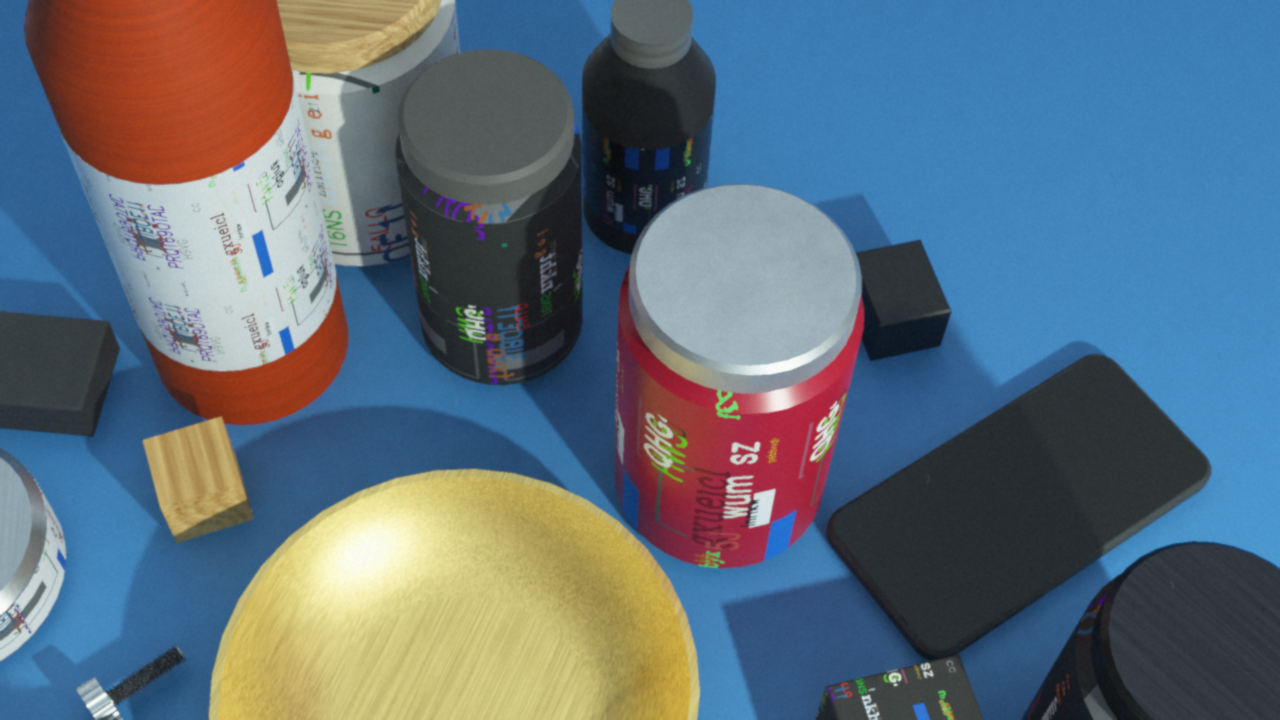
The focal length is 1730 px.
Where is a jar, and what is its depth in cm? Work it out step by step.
Position in the image: (493, 214)
Opposite edges: (405, 217), (581, 216)
Apparent size = √((581 - 405)² + (217 - 216)²) = 176 px
Real size ≈ 6.2 cm
Depth = focal length × real size / apparent size = 1730 × 6.2 / 176 = 60.9 cm
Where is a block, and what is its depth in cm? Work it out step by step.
Position in the image: (198, 479)
Opposite edges: (182, 429), (213, 531)
Apparent size = √((213 - 182)² + (531 - 429)²) = 107 px
Real size ≈ 4.0 cm
Depth = focal length × real size / apparent size = 1730 × 4.0 / 107 = 64.7 cm
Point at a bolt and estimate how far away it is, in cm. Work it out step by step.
Position in the image: (109, 700)
Opposite edges: (90, 710), (179, 650)
Apparent size = √((179 - 90)² + (710 - 650)²) = 107 px
Real size ≈ 3.5 cm
Depth = focal length × real size / apparent size = 1730 × 3.5 / 107 = 56.6 cm
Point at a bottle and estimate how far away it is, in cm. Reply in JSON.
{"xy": [644, 118], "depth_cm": 64.2}
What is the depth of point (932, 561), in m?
0.632
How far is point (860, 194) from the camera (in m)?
0.732
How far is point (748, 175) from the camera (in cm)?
73.6
